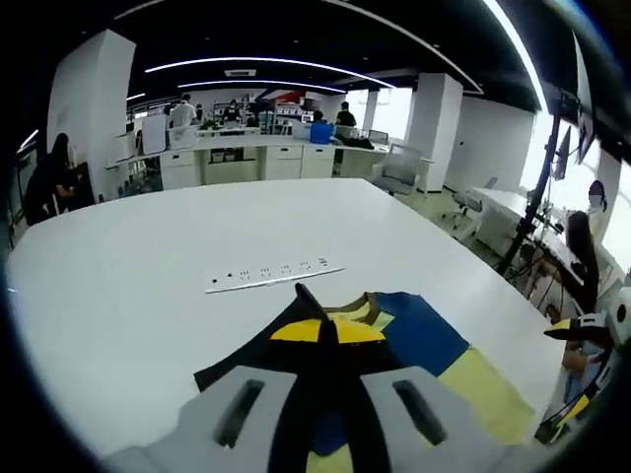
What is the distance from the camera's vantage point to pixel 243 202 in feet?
2.165

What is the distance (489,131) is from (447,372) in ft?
16.903

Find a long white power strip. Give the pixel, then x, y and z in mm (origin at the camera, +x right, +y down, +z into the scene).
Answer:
(274, 275), at (-98, 84, 393)

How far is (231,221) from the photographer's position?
54.9 cm

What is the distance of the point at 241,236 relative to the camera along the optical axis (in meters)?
0.490

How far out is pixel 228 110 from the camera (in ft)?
14.665

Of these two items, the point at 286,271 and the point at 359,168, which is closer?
the point at 286,271

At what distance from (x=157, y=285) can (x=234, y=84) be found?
281.60 inches

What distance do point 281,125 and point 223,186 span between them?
511.1 centimetres

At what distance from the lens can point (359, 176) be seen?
3.319m

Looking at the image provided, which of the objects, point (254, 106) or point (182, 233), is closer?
point (182, 233)

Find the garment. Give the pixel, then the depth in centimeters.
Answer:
(425, 340), 28.0 centimeters

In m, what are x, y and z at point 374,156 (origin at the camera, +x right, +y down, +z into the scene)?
(0.743, -1.147, 2.948)

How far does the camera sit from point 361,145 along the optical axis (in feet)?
8.388

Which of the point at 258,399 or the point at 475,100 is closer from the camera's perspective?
the point at 258,399

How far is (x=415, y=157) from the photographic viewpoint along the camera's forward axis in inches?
98.79

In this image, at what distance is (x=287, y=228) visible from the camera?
553 millimetres

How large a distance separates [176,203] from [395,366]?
2.584 ft

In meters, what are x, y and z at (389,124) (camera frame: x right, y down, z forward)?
(1.895, -3.135, 5.306)
